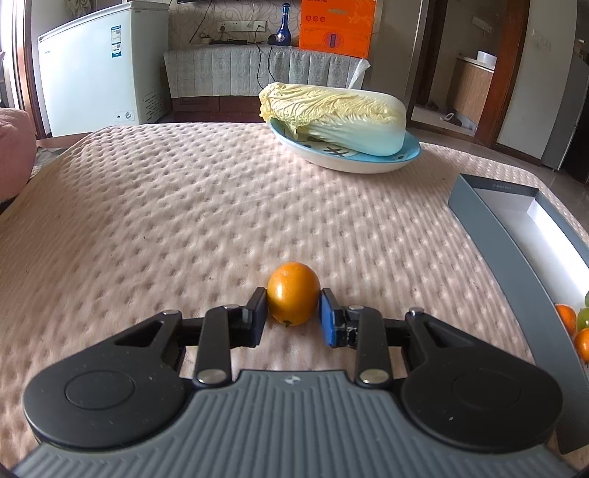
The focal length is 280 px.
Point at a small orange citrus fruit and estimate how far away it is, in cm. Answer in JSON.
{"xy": [293, 292], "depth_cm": 13.8}
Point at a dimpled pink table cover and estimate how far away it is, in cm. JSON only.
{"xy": [184, 205], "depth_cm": 24.0}
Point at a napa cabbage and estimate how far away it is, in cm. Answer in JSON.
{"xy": [333, 116], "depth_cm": 30.7}
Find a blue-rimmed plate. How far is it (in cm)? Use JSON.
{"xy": [368, 167], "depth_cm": 28.5}
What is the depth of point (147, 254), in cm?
19.2
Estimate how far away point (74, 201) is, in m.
0.230
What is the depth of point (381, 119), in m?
0.295
